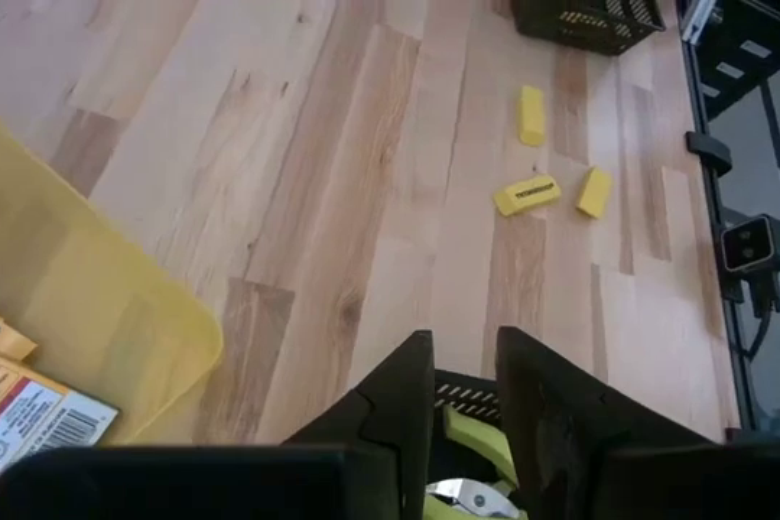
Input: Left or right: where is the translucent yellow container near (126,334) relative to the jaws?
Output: Left
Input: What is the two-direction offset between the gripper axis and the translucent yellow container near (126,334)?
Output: Left: 17.7 cm / down: 6.9 cm
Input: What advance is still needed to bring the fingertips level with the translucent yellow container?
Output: 13.2 cm
